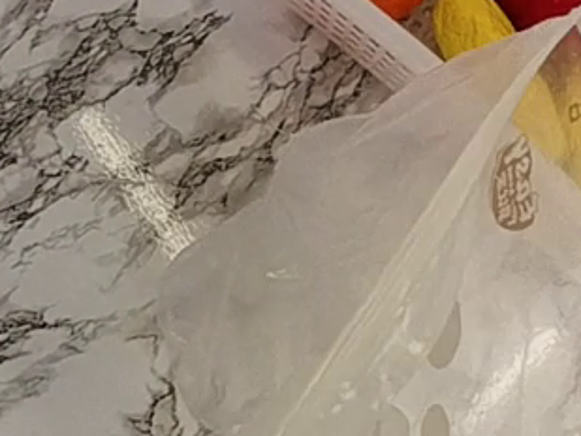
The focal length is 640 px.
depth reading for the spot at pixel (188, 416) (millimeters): 325
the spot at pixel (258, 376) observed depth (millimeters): 332
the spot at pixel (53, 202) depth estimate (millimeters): 333
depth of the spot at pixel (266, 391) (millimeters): 331
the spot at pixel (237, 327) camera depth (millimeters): 336
